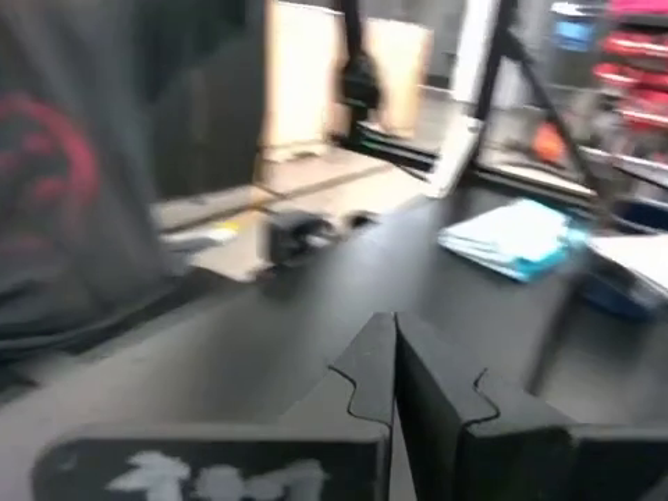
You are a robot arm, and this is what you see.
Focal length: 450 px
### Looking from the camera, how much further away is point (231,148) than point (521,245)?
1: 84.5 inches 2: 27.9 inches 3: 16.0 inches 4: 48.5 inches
1

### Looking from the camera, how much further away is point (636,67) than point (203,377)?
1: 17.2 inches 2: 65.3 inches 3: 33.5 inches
2

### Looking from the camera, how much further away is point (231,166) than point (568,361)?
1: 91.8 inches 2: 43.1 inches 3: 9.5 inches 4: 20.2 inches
1

